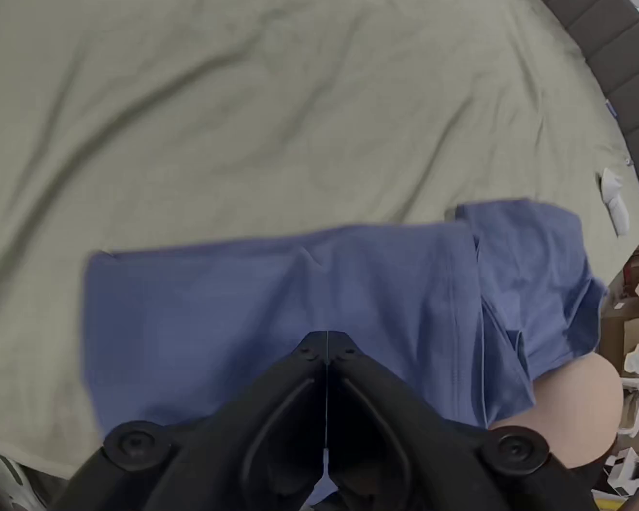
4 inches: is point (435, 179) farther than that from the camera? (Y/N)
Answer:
Y
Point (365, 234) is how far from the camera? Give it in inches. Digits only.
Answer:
6.5
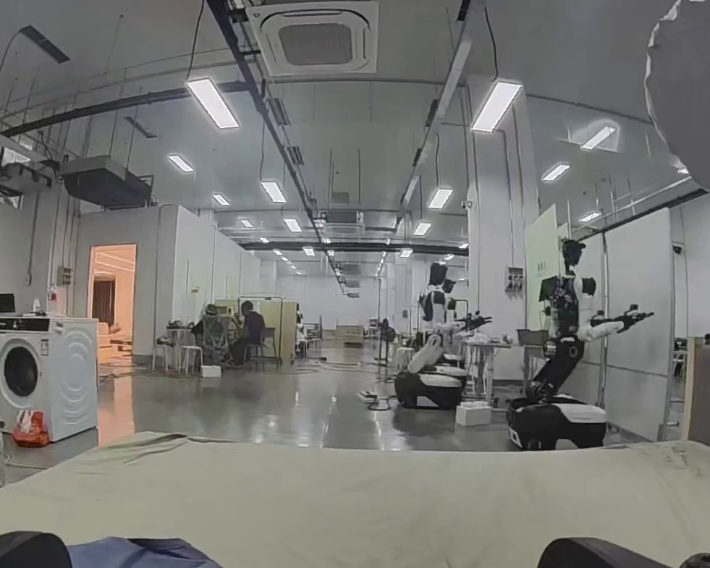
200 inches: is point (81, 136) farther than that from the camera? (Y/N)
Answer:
Y
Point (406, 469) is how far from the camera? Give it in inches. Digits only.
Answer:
38.3
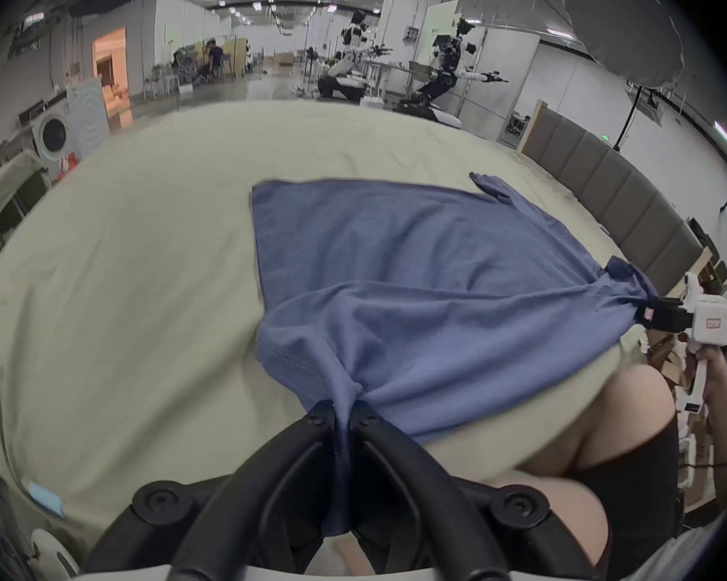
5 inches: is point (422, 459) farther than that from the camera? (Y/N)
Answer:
N
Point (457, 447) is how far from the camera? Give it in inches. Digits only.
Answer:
6.2
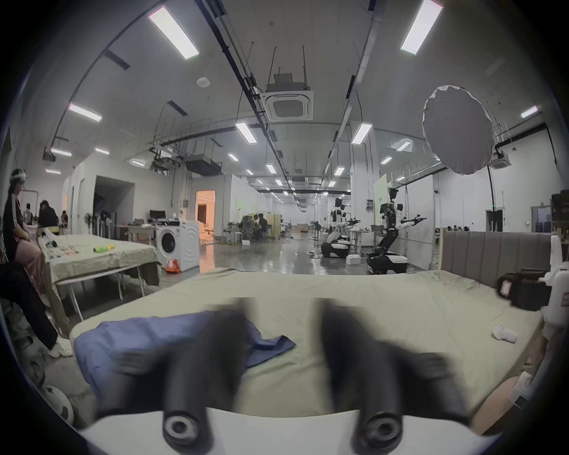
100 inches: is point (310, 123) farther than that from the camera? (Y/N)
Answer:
Y
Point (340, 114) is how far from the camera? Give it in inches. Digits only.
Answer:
216.8
